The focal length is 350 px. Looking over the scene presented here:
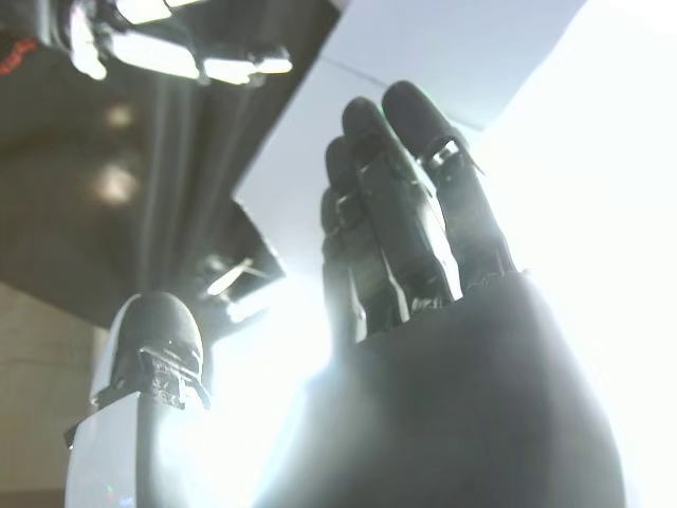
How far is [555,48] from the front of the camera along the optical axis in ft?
0.514

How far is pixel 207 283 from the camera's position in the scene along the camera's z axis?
1.604 feet

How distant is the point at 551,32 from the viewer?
0.520 ft

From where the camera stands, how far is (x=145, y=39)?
36.4 centimetres

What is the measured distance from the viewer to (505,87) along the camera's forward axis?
166 mm

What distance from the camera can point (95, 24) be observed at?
1.142ft

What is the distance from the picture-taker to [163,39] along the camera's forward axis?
14.52 inches

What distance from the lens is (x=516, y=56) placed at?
0.546 ft

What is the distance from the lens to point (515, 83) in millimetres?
164

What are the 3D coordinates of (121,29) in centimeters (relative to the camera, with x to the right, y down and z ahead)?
(-24.9, -24.9, 35.2)
